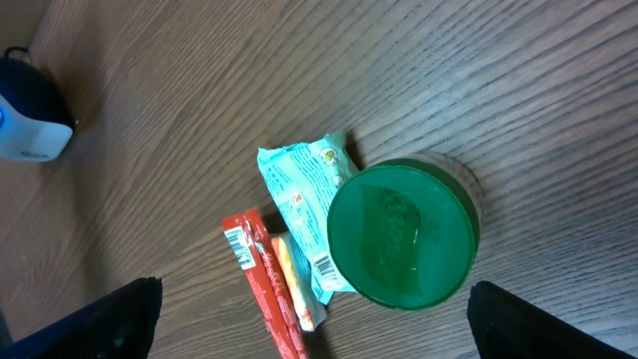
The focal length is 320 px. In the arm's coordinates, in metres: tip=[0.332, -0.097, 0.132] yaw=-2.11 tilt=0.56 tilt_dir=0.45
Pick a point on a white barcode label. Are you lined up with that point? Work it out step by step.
White barcode label: at (235, 235)
Where the gripper would land: (375, 241)
Error right in the picture: about -0.124 m
Error up in the picture: about -0.030 m
Picture right, in the arm's axes = (cos(yaw), sin(yaw)) = (cos(-2.11), sin(-2.11)) = (-0.513, -0.858)
Picture up, in the arm's axes = (-sin(yaw), cos(yaw)) = (0.858, -0.513)
Move = error right * picture right + error up * picture up = -0.124 * (-0.513, -0.858) + (-0.030) * (0.858, -0.513) = (0.038, 0.122) m
New position = tip + move = (0.332, -0.097) + (0.038, 0.122) = (0.370, 0.025) m
Distance to move = sqrt(0.038^2 + 0.122^2) = 0.128 m
Lined up (within 0.02 m)? 0.128 >= 0.02, so no
